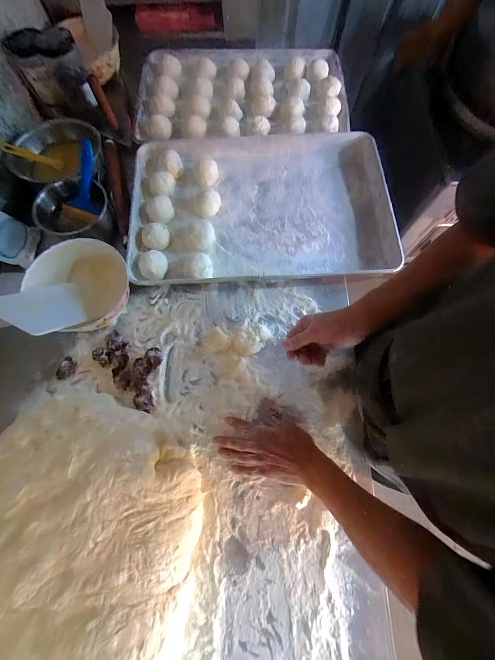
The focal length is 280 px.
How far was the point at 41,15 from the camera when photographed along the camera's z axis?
0.865m

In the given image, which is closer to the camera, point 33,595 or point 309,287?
point 33,595

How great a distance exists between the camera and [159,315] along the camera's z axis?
0.603 metres

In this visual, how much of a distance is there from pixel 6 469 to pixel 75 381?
0.170 m

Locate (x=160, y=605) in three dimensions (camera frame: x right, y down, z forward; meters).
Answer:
(-0.128, 0.407, 0.406)

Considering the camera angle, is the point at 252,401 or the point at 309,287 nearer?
the point at 252,401

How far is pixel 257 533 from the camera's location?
477 millimetres

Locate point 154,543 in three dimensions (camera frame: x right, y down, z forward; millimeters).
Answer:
(-143, 330, 425)

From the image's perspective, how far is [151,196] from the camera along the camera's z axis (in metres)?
0.701

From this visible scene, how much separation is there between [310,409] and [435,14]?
1557 millimetres

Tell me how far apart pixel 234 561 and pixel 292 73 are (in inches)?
46.47

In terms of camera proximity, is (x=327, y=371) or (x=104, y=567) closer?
(x=104, y=567)

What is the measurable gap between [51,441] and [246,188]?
69.3cm

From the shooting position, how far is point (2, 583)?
408 millimetres

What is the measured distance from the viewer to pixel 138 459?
0.464 meters

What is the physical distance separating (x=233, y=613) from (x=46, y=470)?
384 mm

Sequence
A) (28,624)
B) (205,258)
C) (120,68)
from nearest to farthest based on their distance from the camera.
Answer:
(28,624), (205,258), (120,68)

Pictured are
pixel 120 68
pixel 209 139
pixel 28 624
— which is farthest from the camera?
pixel 120 68

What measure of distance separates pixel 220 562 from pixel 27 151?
986 mm

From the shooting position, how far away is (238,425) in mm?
515

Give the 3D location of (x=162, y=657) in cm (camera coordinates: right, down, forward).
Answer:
(-12.1, 46.9, 39.4)

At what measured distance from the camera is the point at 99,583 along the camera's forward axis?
1.313 ft

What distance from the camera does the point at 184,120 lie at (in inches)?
30.83
